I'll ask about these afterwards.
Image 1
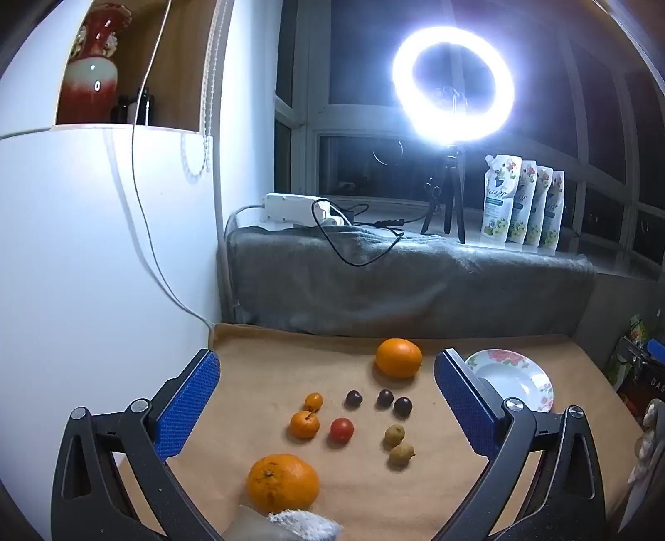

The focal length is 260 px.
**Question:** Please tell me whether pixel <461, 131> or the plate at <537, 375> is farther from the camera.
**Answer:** Pixel <461, 131>.

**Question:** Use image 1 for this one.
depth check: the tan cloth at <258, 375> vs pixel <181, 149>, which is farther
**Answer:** The tan cloth at <258, 375>.

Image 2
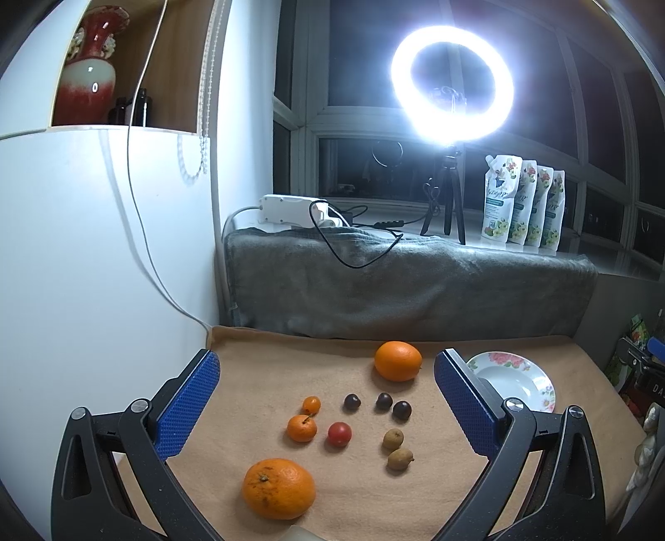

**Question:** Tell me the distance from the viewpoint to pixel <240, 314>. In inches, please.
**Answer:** Approx. 18.6 inches.

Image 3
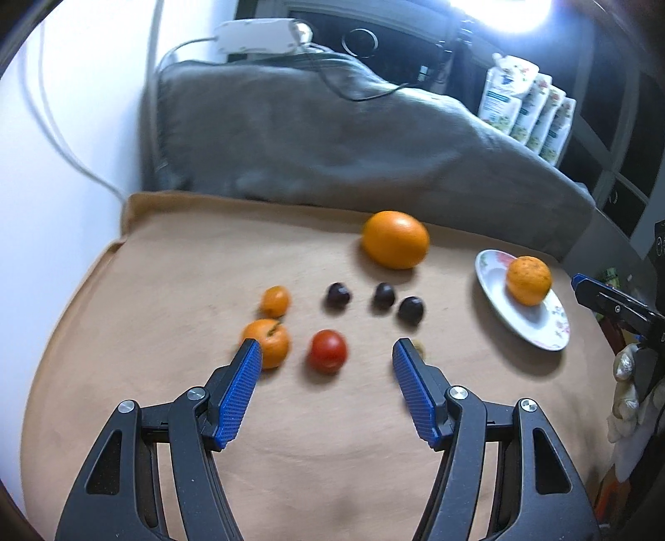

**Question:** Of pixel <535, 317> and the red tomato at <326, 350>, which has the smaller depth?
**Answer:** The red tomato at <326, 350>.

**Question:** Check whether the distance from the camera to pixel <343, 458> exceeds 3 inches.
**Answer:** Yes.

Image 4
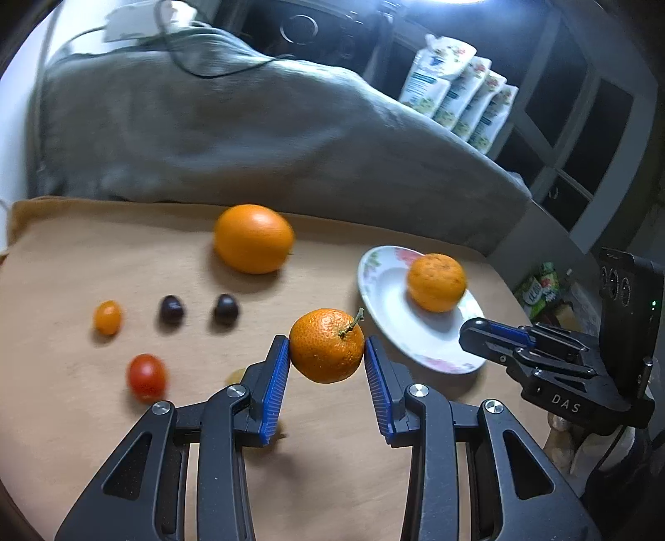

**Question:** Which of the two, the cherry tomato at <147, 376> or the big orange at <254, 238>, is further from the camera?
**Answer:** The big orange.

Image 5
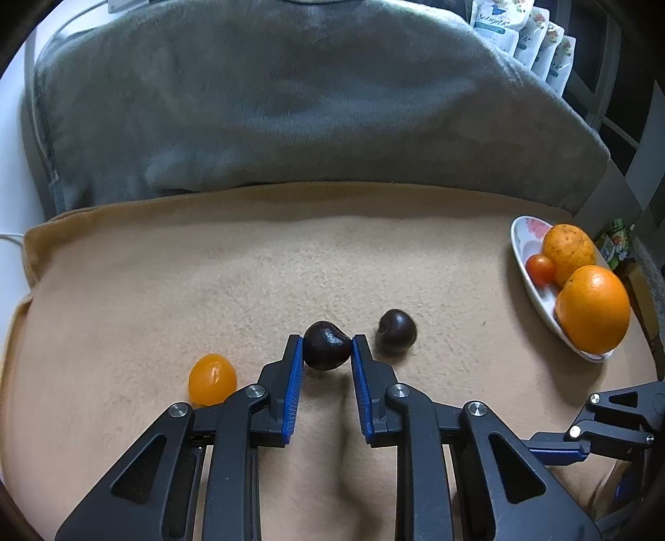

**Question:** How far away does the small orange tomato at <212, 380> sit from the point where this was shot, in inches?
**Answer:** Approx. 4.1 inches.

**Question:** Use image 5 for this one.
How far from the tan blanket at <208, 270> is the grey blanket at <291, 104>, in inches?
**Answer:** Approx. 5.0 inches.

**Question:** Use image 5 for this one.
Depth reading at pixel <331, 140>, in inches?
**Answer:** Approx. 6.6 inches.

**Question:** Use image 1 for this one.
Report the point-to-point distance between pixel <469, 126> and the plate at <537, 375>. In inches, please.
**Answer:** Approx. 19.6 inches.

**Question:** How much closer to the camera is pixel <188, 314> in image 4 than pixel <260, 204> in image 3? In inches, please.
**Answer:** 4.9 inches.

